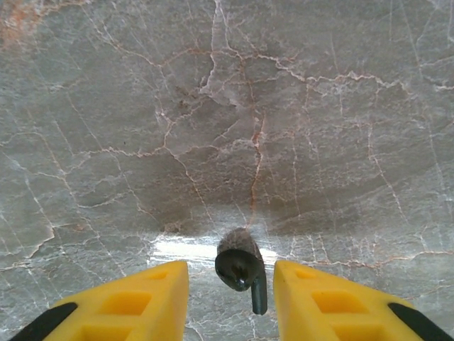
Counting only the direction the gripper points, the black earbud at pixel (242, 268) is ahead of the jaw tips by eight millimetres.
